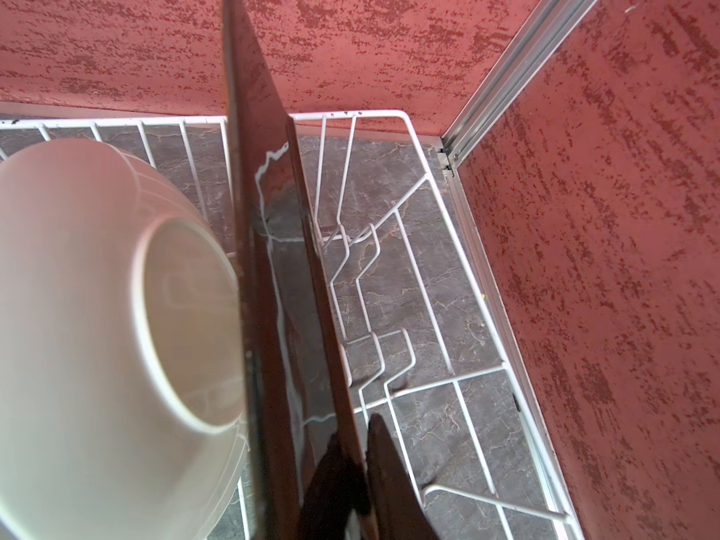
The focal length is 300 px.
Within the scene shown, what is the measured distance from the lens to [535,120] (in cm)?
37.3

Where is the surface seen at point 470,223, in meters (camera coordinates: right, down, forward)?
(0.165, -0.066, 0.469)

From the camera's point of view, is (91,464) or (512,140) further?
(512,140)

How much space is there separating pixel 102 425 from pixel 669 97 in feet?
1.36

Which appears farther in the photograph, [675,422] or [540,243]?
[540,243]

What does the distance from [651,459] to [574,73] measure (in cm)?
35.3

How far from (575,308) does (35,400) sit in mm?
417

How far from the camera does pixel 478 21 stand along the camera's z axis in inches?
12.82

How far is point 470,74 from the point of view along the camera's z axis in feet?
1.26

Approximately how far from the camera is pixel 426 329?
32.6 cm

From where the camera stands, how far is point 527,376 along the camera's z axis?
404mm

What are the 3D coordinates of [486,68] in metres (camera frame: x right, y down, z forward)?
(0.155, -0.234, 0.383)

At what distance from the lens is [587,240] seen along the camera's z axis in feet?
1.08

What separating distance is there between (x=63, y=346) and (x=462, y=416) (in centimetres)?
30.8

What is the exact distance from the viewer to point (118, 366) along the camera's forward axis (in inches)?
4.03

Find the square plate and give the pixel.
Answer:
[272,224]

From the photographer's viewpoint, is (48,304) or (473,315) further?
(473,315)

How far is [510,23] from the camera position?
33.7 cm
